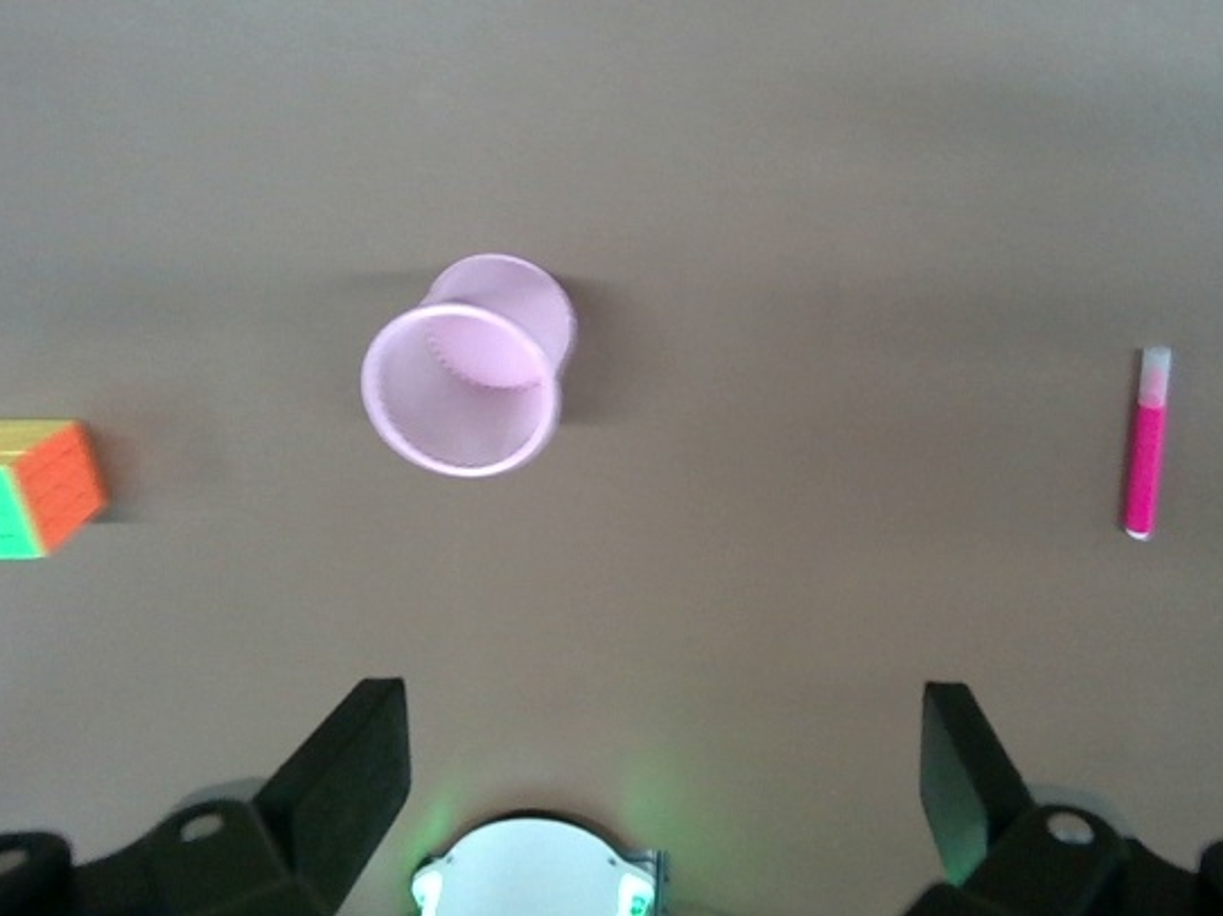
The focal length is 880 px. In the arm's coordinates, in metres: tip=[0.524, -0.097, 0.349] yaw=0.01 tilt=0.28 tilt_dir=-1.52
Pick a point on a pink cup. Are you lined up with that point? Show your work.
Pink cup: pixel (465, 391)
Going straight down, the gripper lands at: (691, 288)
Offset right in the image ≈ -0.130 m
Offset up in the image ≈ -0.053 m
Image right, in the arm's axes = (cos(yaw), sin(yaw)) = (cos(0.01), sin(0.01)) = (1.000, 0.010)
Image up, in the arm's axes = (-sin(yaw), cos(yaw)) = (-0.010, 1.000)
Move = offset right × image right + offset up × image up = -0.130 × (1.000, 0.010) + (-0.053) × (-0.010, 1.000) = (-0.129, -0.054) m
New position = tip + move = (0.524, -0.097) + (-0.129, -0.054) = (0.395, -0.151) m
Distance to move = √((-0.129)² + (-0.054)²) = 0.140 m
Lined up (within 0.02 m)? 0.140 ≥ 0.02, so no
